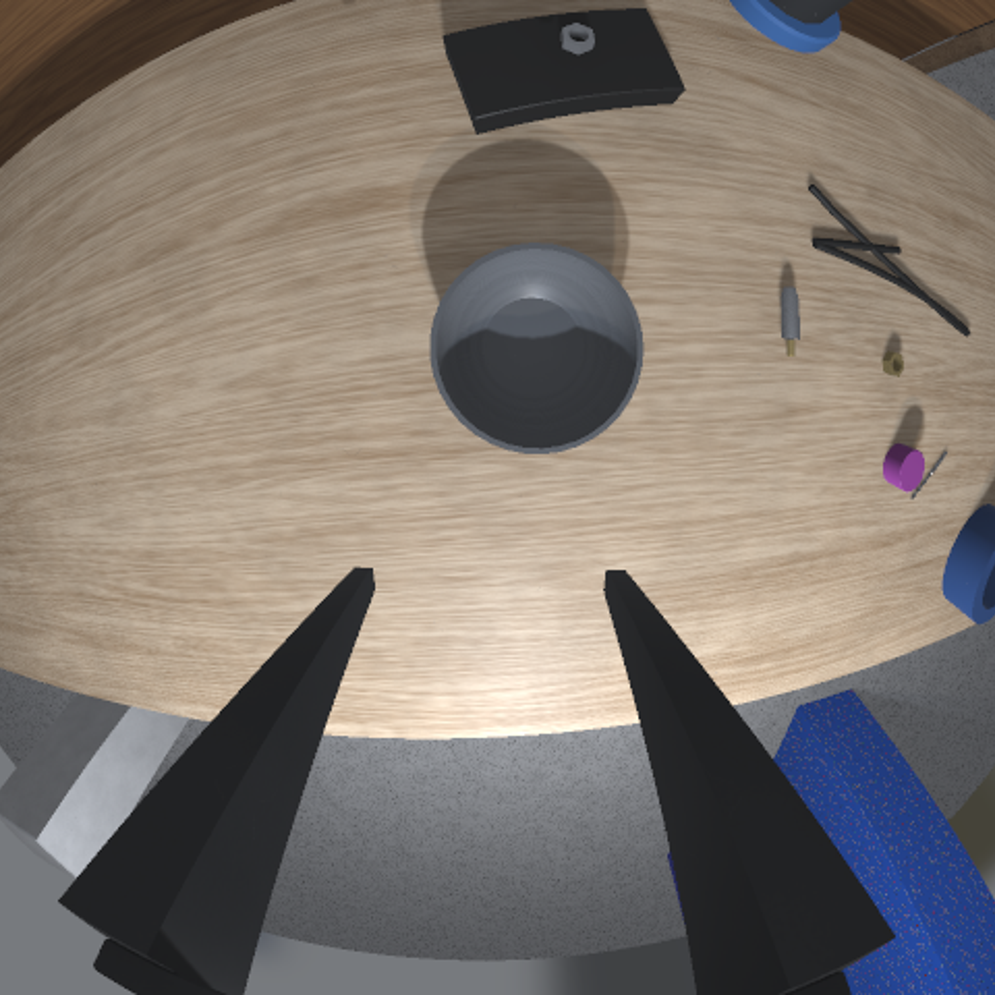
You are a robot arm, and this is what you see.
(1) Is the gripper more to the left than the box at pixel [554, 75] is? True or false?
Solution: True
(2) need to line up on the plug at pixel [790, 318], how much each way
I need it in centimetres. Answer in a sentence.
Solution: Pointing the fingers straight at the plug at pixel [790, 318] calls for a shift of 17.4 cm to the right and 9.2 cm up.
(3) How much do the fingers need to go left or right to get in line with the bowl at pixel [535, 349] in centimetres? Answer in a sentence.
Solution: The side-to-side move that centers the gripper on the bowl is 2.1 cm to the right.
